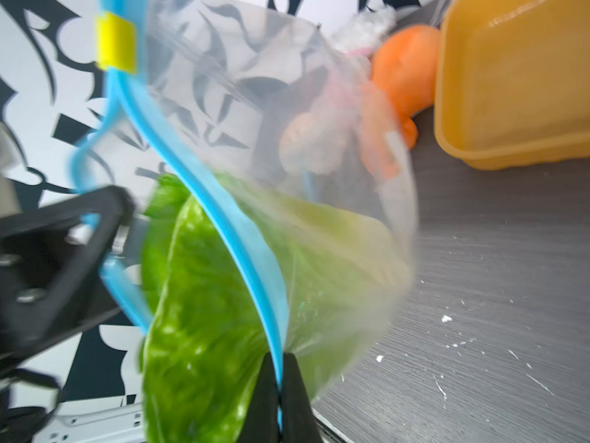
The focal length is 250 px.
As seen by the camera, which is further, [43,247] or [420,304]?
[420,304]

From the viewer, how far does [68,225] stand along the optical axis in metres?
0.130

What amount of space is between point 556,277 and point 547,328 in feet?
0.159

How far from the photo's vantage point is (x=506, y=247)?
0.963 feet

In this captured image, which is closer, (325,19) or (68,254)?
(68,254)

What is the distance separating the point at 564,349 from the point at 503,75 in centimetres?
30.8

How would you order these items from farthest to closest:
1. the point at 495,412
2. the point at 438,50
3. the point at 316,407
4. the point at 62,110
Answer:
1. the point at 62,110
2. the point at 316,407
3. the point at 438,50
4. the point at 495,412

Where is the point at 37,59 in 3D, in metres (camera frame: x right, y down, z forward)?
(-0.544, -0.320, 0.504)

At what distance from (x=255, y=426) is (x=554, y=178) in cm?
37.6

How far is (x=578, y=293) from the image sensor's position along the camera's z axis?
9.73 inches

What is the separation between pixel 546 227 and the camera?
274mm

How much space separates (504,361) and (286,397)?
315 mm

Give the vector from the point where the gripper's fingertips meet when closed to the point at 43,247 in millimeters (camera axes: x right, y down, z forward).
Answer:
(-139, -38, 39)

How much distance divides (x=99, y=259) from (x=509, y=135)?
43.1 centimetres

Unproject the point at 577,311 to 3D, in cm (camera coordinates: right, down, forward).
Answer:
(26.8, 7.9, 24.5)

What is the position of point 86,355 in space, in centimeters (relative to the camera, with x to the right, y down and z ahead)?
(-49.8, 29.7, 56.7)

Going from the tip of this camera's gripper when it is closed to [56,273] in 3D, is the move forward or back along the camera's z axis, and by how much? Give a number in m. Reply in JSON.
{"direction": "forward", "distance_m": 0.039}

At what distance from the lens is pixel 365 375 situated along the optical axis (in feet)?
1.207

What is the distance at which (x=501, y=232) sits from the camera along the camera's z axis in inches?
11.80

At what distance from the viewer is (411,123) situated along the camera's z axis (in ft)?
1.283

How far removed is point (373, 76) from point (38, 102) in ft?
2.226

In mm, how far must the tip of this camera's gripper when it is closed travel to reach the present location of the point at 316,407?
392

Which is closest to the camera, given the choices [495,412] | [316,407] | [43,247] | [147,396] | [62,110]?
[147,396]

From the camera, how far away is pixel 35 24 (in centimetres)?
49.9

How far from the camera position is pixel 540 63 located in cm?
31.5

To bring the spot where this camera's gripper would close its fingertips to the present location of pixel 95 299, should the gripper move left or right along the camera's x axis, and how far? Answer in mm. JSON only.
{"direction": "left", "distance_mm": 111}

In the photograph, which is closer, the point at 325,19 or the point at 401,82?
the point at 401,82
